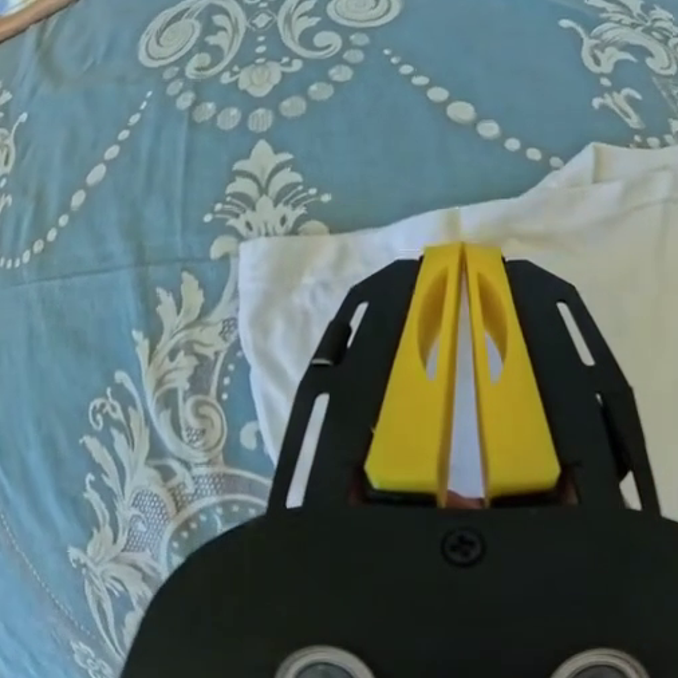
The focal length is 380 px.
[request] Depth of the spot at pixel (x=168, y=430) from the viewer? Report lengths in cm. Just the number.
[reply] 19.5
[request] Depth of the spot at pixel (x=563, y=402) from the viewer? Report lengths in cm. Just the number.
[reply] 6.7
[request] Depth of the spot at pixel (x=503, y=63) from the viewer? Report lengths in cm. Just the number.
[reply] 20.1
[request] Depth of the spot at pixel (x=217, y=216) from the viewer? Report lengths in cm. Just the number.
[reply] 21.2
